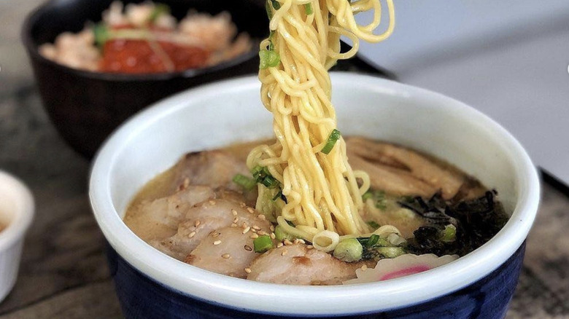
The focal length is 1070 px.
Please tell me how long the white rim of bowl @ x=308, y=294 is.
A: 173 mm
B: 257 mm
A: 173 mm

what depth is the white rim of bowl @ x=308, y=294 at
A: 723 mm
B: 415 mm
B: 415 mm

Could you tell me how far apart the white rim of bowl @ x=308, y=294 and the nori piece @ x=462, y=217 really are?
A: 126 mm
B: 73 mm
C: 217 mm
A: 126 mm

